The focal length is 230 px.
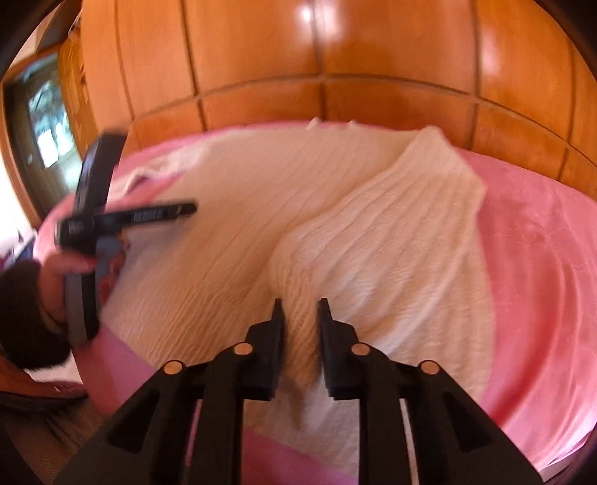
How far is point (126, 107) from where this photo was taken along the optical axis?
639 millimetres

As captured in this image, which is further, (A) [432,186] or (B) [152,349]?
(A) [432,186]

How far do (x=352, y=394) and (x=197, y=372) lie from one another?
0.187 ft

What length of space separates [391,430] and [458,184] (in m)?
0.285

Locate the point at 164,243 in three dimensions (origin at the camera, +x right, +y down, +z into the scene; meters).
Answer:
(-0.147, -0.005, 0.223)

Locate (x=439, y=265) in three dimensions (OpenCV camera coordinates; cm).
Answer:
(11.3, 1.4, 15.7)

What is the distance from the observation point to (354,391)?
6.6 centimetres

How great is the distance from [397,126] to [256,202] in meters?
0.456

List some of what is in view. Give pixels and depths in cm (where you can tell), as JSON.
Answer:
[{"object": "folded sleeve", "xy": [392, 231], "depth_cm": 18.4}, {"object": "doorway", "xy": [41, 123]}, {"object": "sweater", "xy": [243, 224], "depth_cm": 22.7}]

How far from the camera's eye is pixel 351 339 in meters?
0.088

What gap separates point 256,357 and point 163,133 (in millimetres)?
931

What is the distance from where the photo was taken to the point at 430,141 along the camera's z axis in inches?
10.62

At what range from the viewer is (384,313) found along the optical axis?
0.139 metres

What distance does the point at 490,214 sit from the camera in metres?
0.224

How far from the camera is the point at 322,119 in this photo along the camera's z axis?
0.536 m

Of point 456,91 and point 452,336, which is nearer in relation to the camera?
point 452,336

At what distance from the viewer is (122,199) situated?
375 mm

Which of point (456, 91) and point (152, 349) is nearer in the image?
point (152, 349)
